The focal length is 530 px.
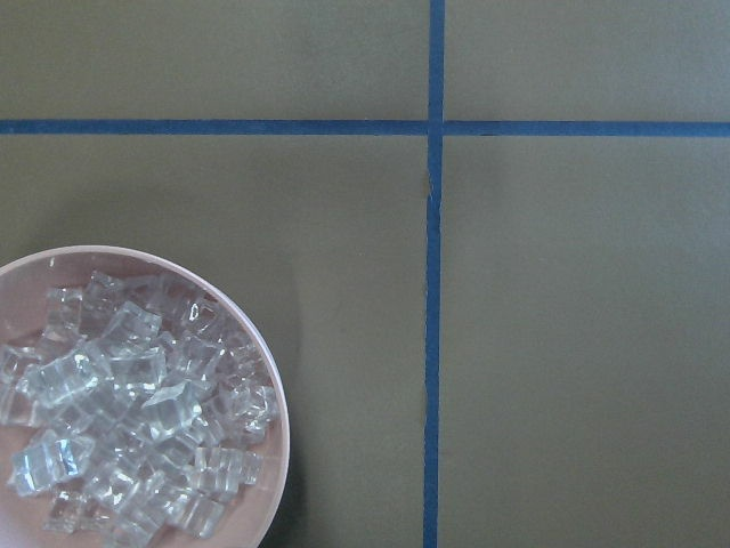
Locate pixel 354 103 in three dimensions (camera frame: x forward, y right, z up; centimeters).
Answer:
(36.0, -0.8, 11.5)

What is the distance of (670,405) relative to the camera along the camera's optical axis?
36.9 centimetres

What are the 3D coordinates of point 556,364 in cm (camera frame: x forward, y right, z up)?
(36.8, 13.2, -6.4)

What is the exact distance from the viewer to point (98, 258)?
11.13 inches

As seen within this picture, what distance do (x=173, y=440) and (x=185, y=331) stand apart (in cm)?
6.4

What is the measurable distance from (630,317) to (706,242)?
2.90 inches

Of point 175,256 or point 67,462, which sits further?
point 175,256

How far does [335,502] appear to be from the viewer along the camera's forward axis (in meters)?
0.372

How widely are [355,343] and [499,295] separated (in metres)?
0.105

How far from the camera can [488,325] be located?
367 mm

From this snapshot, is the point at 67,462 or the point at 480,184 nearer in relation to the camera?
the point at 67,462

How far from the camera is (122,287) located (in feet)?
1.044

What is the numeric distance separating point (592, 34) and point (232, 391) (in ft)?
1.090

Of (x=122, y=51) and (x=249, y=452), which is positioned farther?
(x=122, y=51)

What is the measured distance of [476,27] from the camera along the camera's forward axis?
0.357m

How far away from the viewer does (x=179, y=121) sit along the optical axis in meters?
0.360

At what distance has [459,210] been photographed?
0.363 meters
